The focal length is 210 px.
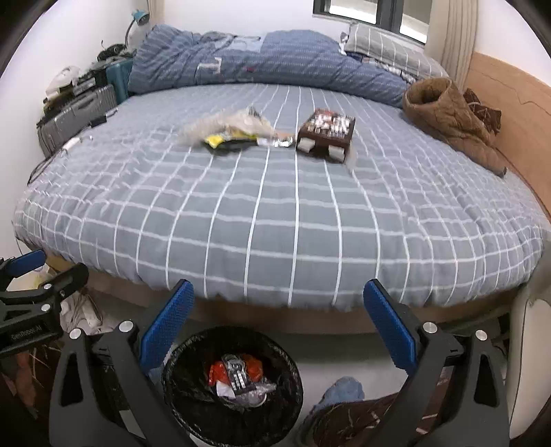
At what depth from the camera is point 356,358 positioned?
560 millimetres

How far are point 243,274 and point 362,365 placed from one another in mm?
600

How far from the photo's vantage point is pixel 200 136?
0.353 meters

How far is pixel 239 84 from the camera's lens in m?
0.841

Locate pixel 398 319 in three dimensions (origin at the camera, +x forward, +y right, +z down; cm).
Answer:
(7.1, 4.9, 3.9)

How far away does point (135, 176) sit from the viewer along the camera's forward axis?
0.957ft

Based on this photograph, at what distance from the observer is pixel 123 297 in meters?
0.388

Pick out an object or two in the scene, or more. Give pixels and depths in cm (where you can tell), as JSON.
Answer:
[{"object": "clear plastic bag", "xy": [224, 125]}, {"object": "black-lined bin", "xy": [193, 402]}, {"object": "brown box", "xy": [327, 132], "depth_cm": 33.7}]

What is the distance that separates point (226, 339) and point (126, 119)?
775mm

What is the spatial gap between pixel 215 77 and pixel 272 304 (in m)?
1.040

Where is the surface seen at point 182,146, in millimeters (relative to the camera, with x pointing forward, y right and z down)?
(365, -192, -153)

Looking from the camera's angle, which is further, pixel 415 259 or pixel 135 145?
pixel 135 145

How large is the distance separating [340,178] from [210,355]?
1.582ft

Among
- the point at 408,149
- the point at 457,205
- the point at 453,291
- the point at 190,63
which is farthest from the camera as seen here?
the point at 190,63

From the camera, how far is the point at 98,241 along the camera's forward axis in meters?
0.228

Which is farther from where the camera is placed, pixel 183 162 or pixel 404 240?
pixel 183 162

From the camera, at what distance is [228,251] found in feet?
0.743

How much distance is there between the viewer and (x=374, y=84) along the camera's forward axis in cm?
75.9
